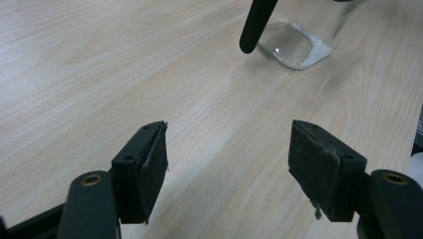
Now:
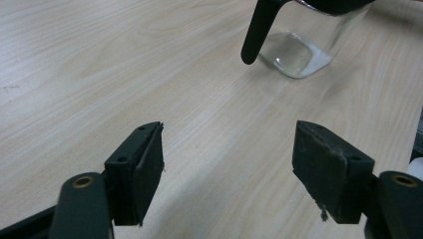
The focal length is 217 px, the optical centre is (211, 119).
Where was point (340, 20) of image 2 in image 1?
[343, 9]
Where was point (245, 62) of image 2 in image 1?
[244, 51]
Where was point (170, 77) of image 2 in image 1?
[164, 65]
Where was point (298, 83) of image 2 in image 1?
[298, 74]
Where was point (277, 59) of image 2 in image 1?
[277, 49]
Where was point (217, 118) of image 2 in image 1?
[214, 109]
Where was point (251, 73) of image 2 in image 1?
[250, 63]
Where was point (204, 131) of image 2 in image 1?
[199, 123]
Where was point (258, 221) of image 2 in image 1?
[257, 217]
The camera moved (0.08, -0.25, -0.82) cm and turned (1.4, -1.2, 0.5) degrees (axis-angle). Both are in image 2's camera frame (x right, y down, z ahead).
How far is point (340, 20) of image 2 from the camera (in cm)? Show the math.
In image 1: (343, 9)
Lens distortion: small
Corrected for the turn = (343, 9) rotated by (-1.4, 1.2, -0.5) degrees = (347, 13)
Parallax in x = 347 − 340 = 7 px, too small to triangulate
Depth by eye ≈ 16.2 cm
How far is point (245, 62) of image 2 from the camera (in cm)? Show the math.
In image 1: (244, 51)
Lens distortion: small
Corrected for the turn = (244, 51) rotated by (-1.4, 1.2, -0.5) degrees = (248, 56)
Parallax in y = 56 − 62 = -6 px, too small to triangulate
Depth by eye ≈ 18.6 cm
